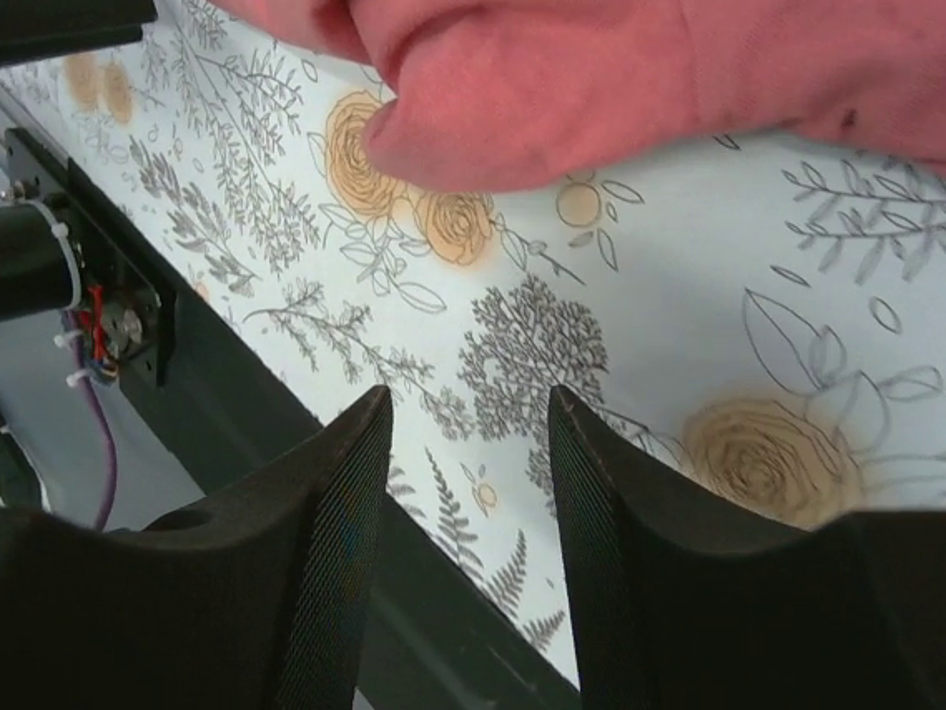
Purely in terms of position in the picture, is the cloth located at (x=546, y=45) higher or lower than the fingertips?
Higher
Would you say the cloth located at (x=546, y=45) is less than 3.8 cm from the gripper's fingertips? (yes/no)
No
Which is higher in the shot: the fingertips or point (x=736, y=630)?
The fingertips
